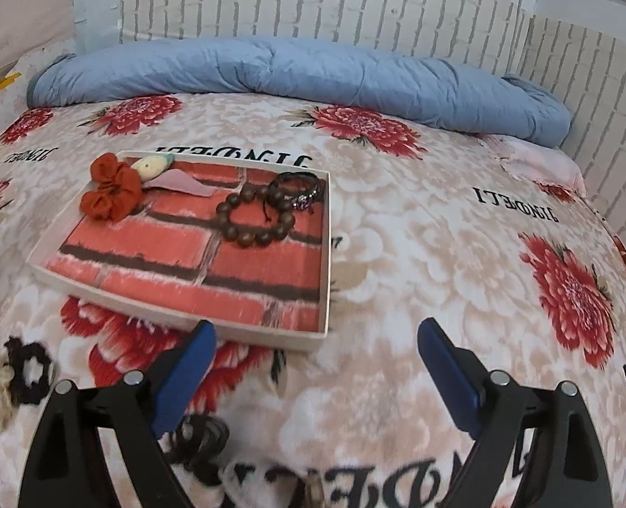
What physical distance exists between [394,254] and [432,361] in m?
0.230

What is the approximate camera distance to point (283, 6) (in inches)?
29.50

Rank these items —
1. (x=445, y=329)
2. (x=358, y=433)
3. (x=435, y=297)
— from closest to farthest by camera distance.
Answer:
(x=358, y=433) < (x=445, y=329) < (x=435, y=297)

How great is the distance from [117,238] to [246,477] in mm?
283

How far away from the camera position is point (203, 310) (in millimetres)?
237

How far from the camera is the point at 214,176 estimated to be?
371 millimetres

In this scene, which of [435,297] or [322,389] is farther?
[435,297]

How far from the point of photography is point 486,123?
62.8 cm

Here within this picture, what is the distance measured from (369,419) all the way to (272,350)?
10.1cm

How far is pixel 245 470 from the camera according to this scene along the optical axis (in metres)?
0.154

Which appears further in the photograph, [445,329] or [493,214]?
[493,214]

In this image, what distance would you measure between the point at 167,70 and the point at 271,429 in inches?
33.17

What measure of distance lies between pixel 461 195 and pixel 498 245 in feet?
0.404

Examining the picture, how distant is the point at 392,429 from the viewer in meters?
0.186

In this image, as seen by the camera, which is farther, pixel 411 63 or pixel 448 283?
pixel 411 63

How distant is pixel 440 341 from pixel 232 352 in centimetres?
18.1

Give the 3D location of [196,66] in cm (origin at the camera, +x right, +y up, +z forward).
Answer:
(-31.9, 50.5, 58.2)

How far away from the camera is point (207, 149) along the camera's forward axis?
425 mm

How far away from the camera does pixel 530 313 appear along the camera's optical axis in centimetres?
27.8

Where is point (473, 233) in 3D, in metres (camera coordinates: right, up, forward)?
(0.239, 0.028, 0.368)

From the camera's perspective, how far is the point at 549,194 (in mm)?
562

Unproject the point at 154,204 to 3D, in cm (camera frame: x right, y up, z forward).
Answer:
(-20.7, 6.3, 31.6)

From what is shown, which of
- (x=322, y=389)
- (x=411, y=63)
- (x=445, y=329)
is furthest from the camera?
(x=411, y=63)
